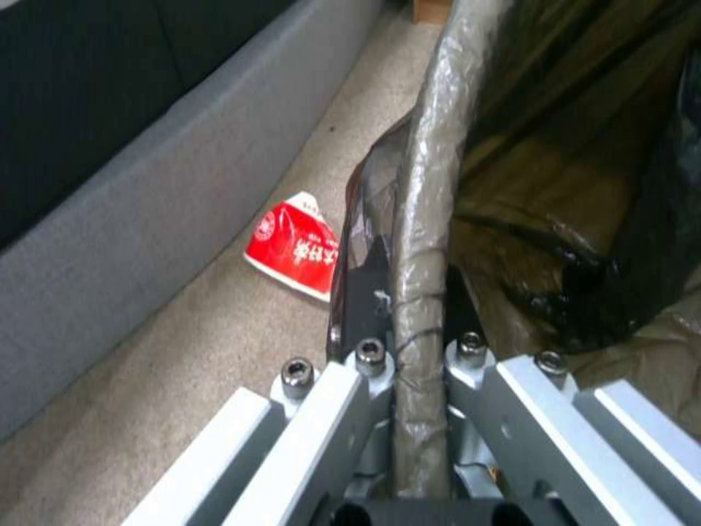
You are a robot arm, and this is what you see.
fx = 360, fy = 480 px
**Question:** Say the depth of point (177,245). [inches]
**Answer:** 20 inches

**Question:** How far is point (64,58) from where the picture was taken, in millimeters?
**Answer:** 334 millimeters

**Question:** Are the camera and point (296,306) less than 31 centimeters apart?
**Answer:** No

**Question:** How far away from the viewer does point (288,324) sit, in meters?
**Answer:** 0.51 meters

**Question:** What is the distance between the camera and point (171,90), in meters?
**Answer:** 0.45 meters

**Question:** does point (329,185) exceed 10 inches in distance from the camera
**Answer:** Yes

